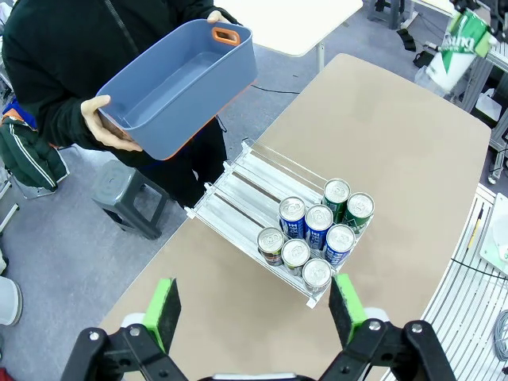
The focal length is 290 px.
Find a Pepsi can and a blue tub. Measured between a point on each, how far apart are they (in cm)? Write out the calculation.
Pepsi can: at (291, 208), depth ≈ 52.8 cm
Blue tub: at (191, 85), depth ≈ 43.6 cm
Offset across the image ≈ 26.7 cm
Depth offset = 52.8 - 43.6 = 9.2 cm
Total distance = sqrt(offset across the image^2 + depth offset^2) = sqrt(26.7^2 + 9.2^2) = 28.2 cm
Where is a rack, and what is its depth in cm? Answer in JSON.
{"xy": [239, 205], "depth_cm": 69.7}
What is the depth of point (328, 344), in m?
0.53
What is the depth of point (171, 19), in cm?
61.5
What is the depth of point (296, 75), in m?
2.18
